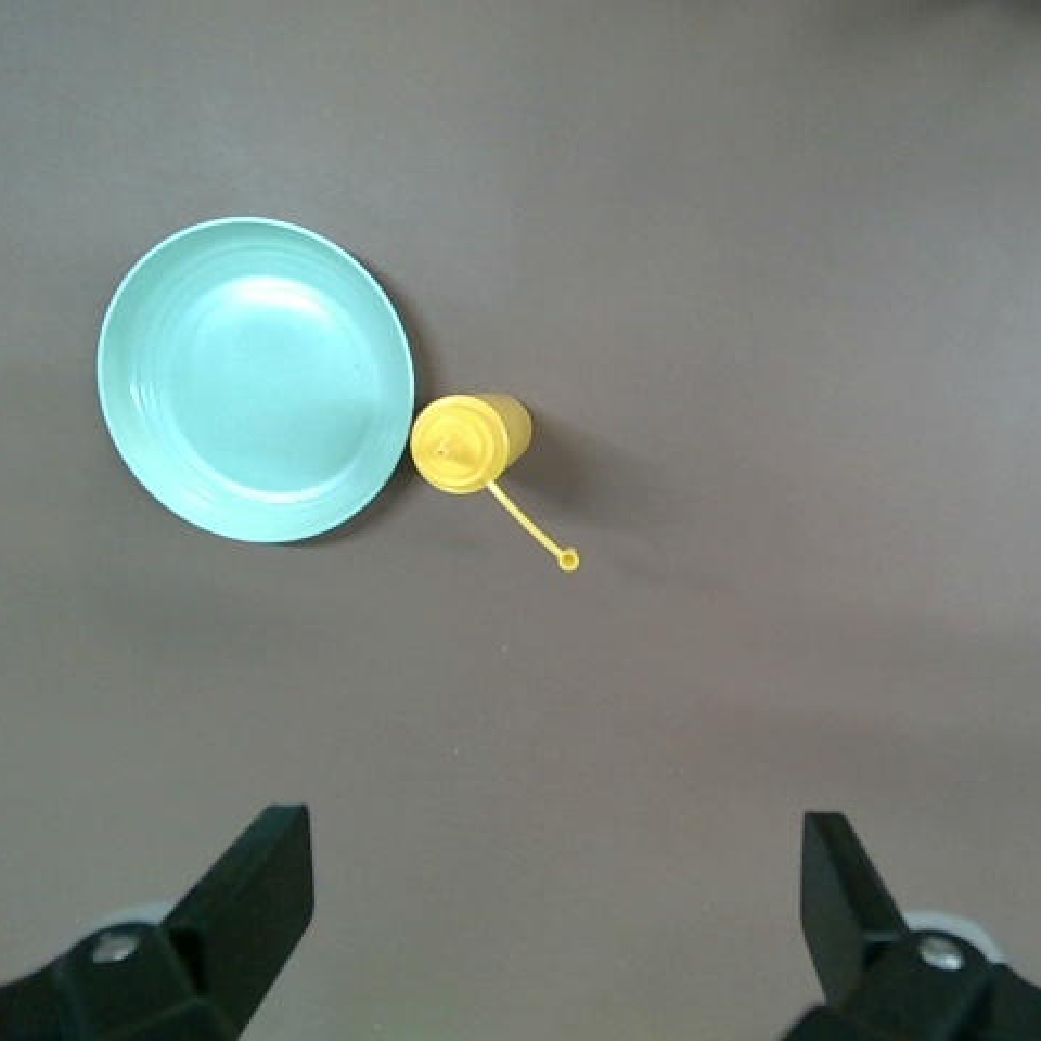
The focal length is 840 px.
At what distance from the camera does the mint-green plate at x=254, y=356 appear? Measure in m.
0.54
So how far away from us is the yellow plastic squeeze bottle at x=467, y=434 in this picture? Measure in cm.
39
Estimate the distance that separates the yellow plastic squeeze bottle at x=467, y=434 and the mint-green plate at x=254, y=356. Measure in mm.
226
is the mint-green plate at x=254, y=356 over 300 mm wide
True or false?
False
